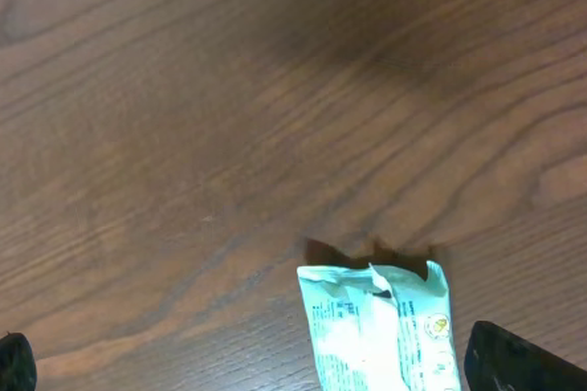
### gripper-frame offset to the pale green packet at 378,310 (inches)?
Right by 2.7 inches, then down by 2.6 inches, then forward by 4.2 inches.

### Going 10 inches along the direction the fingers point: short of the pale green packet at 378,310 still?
No.

